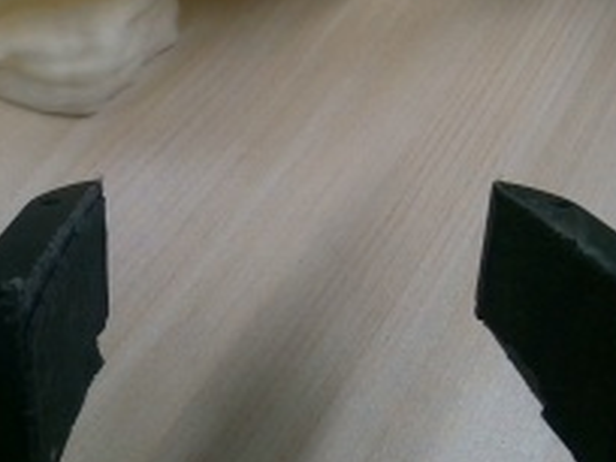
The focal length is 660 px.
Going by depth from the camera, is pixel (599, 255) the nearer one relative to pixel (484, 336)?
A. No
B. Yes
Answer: B
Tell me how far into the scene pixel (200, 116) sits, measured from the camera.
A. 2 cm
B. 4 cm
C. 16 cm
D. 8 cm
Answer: C
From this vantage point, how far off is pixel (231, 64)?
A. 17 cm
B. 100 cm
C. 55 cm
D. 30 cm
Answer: A
